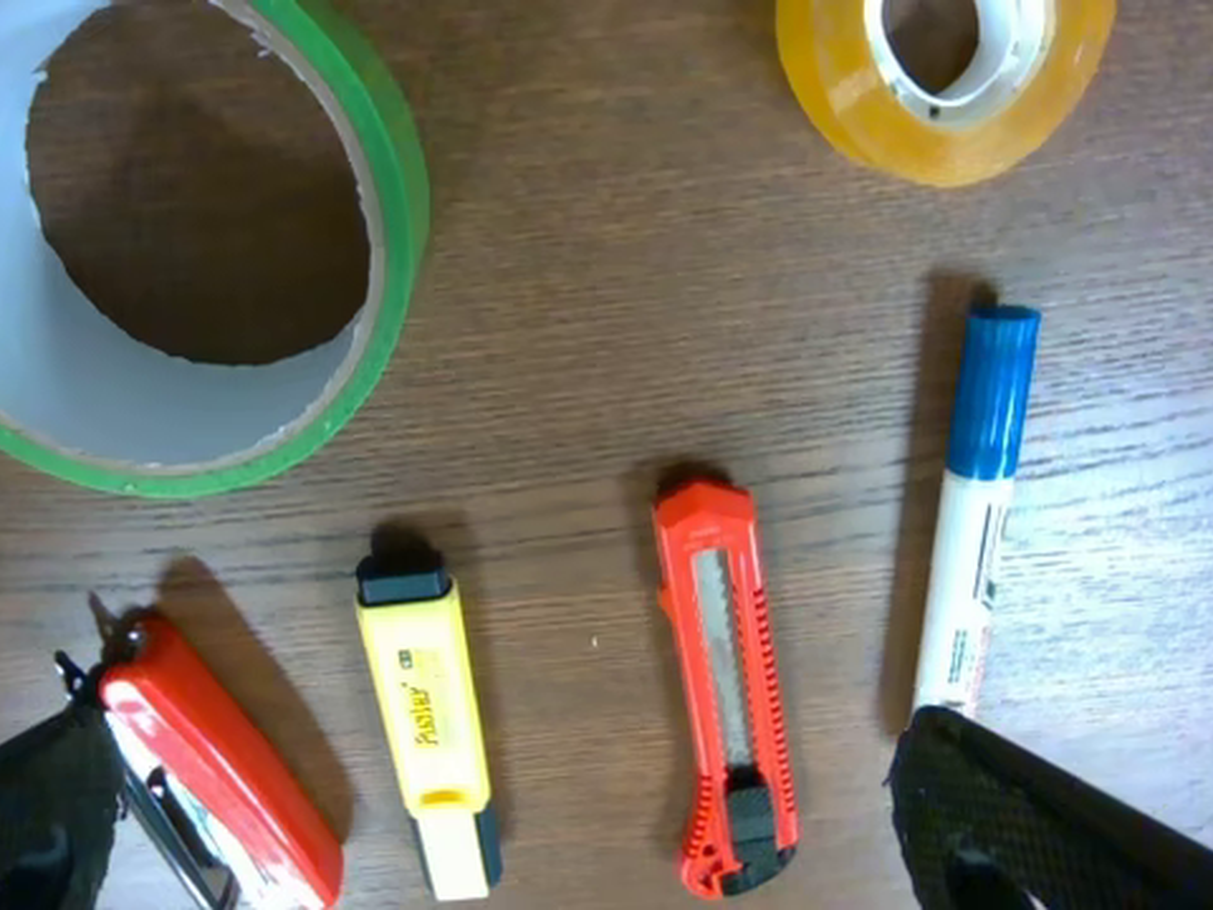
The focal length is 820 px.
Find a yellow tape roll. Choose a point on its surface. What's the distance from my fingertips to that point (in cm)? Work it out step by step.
Where the fingertips would meet: at (508, 748), depth ≈ 9.5 cm
Yellow tape roll: at (895, 127), depth ≈ 15.2 cm
Forward = object depth - fingertip depth = 15.2 - 9.5 = 5.7 cm
Right of the fingertips ≈ 7.1 cm
Down from the fingertips ≈ -9.5 cm
Distance = √(forward² + right² + down²) = √(5.7² + 7.1² + (-9.5)²) = 13.2 cm
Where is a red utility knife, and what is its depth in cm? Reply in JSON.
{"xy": [734, 683], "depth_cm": 22.3}
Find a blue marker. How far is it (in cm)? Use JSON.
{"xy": [969, 547], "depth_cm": 19.7}
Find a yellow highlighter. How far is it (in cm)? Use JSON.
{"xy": [423, 734], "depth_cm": 21.8}
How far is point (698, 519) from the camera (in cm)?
19.7
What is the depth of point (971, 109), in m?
0.154
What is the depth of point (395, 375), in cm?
18.9
